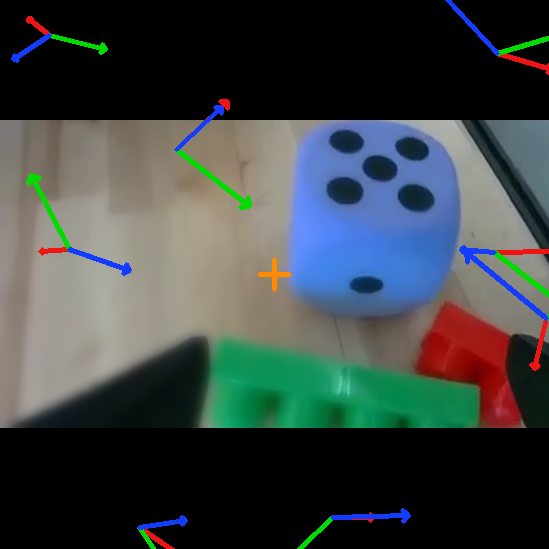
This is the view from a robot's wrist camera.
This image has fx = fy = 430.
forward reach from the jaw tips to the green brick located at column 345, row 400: 7.2 centimetres
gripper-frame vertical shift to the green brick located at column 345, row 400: Down by 6.7 centimetres
